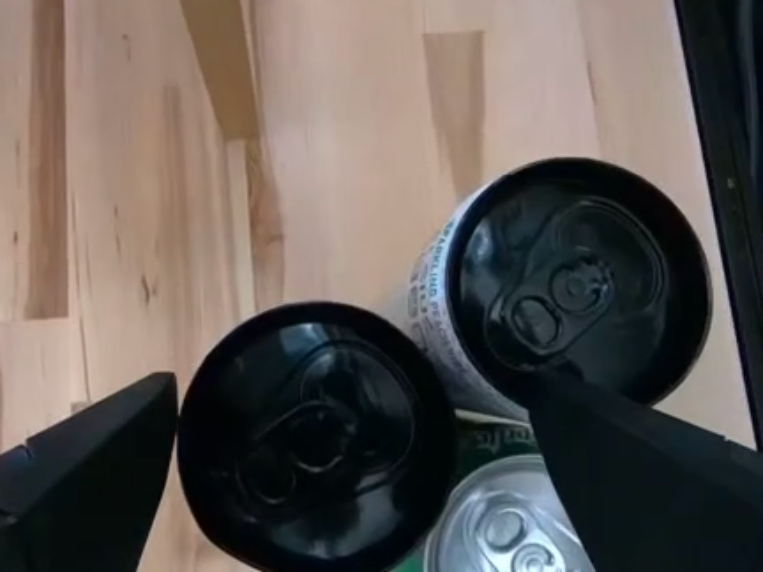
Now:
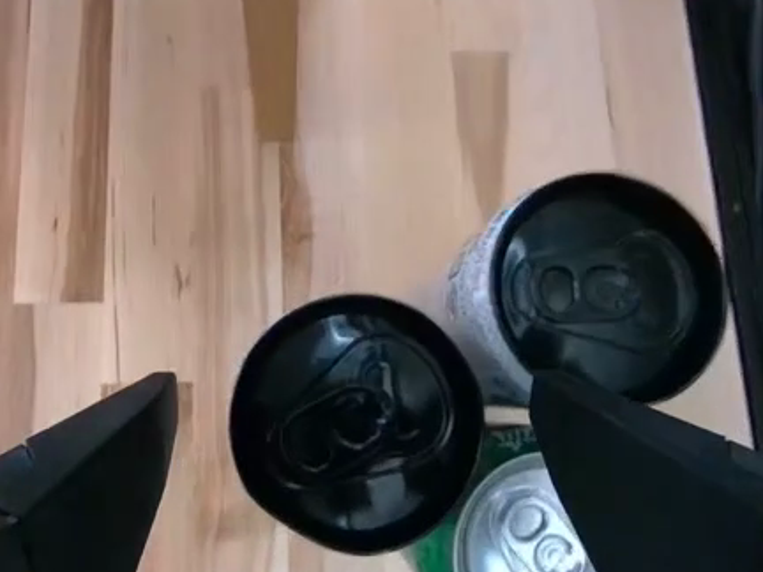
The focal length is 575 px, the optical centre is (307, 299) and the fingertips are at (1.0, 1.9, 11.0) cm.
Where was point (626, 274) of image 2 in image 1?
[594, 264]
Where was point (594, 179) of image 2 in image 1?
[563, 166]
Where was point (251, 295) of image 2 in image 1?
[222, 303]
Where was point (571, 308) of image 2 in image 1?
[540, 312]
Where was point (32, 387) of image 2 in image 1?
out of view
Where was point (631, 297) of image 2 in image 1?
[602, 288]
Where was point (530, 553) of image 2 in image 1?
[507, 563]
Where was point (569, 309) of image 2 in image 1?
[538, 314]
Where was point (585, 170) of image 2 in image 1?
[560, 154]
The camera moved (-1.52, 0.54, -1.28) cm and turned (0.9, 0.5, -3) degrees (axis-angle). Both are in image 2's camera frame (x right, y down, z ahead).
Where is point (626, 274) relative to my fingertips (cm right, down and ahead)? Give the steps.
Match in image 1: (594, 264)
Lens distortion: small
With the camera's turn undone = (594, 264) rotated by (-0.9, -0.5, 3) degrees = (589, 288)
Disparity in x = 589 - 626 = -37 px
Pixels from centre = 589 - 307 = 282 px
Depth = (focal length × move right - pixels from centre × move ahead) / disparity = (575 × (-1.52) - 282 × (-1.28)) / (-37) = (-874 - (-360.96)) / (-37) = -513.04 / (-37) = 13.9 cm
Right of the camera = (x - centre x) × depth / focal length = (626 - 307) × 13.9 / 575 = 7.7 cm
Down from the camera = (y - centre y) × depth / focal length = (274 - 299) × 13.9 / 575 = -0.6 cm
From the fingertips = (right, down, depth) - fingertips = (7.7, -0.6, 13.9) - (1.0, 1.9, 11.0) = (6.7, -2.5, 2.9) cm
If I closed now, would that point be between the fingertips? no
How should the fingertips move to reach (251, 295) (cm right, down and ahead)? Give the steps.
Match in image 1: (222, 303)
Lens distortion: small
With the camera's turn undone = (222, 303) rotated by (-0.9, -0.5, 3) degrees = (217, 307)
Disparity in x = 217 - 251 = -34 px
Pixels from centre = 217 - 307 = -90 px
Depth = (focal length × move right - pixels from centre × move ahead) / disparity = (575 × (-1.52) - (-90) × (-1.28)) / (-34) = (-874 - 115.2) / (-34) = -989.2 / (-34) = 29.1 cm
Right of the camera = (x - centre x) × depth / focal length = (251 - 307) × 29.1 / 575 = -2.8 cm
Down from the camera = (y - centre y) × depth / focal length = (295 - 299) × 29.1 / 575 = -0.2 cm
From the fingertips = (right, down, depth) - fingertips = (-2.8, -0.2, 29.1) - (1.0, 1.9, 11.0) = (-3.8, -2.1, 18.1) cm
If I closed now, would that point be between the fingertips? no
